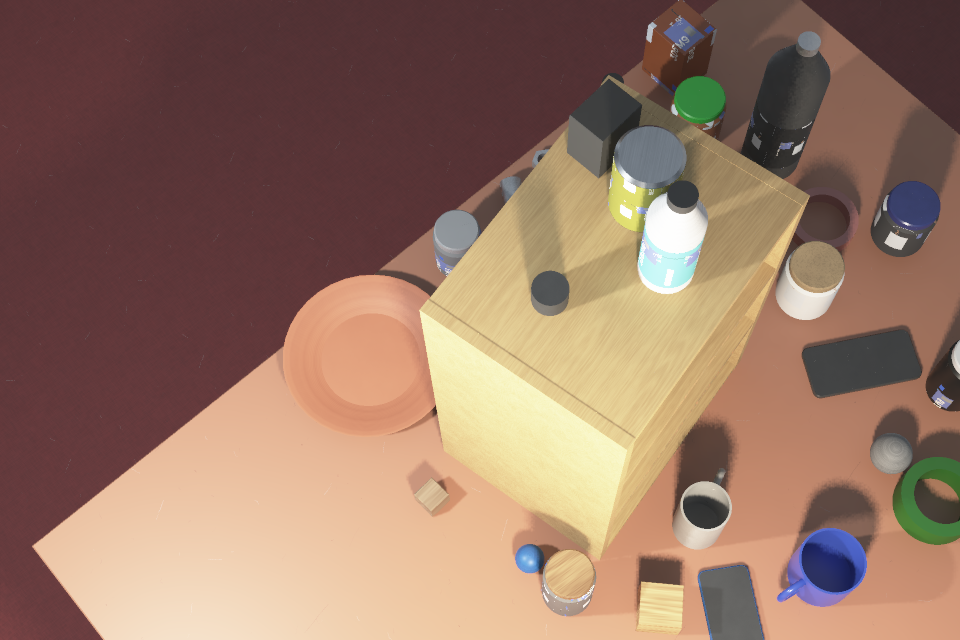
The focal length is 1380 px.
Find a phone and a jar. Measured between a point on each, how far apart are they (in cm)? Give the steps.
Phone: at (861, 363), depth ~ 197.2 cm
Jar: at (568, 582), depth ~ 175.1 cm
Gap in the image plane ~ 51.1 cm
Depth gap = 197.2 - 175.1 = 22.1 cm
Total distance = sqrt(gap in the image plane**2 + depth gap**2) = sqrt(51.1**2 + 22.1**2) = 55.7 cm
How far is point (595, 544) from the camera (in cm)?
182.4
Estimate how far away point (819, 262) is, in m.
1.92
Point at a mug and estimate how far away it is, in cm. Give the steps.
Location: (702, 513)
Opposite edges: (686, 546), (724, 469)
Span in pixels = sqrt((724 - 686)**2 + (546 - 469)**2) = 86 px
True span ~ 11.8 cm
Depth = focal length * true span / span in pixels = 1380 * 11.8 / 86 = 189.3 cm
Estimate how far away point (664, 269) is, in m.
1.41
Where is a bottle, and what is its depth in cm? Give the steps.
Location: (672, 239)
Opposite edges: (644, 228), (701, 244)
Span in pixels = sqrt((701 - 644)**2 + (244 - 228)**2) = 59 px
True span ~ 5.9 cm
Depth = focal length * true span / span in pixels = 1380 * 5.9 / 59 = 138.0 cm
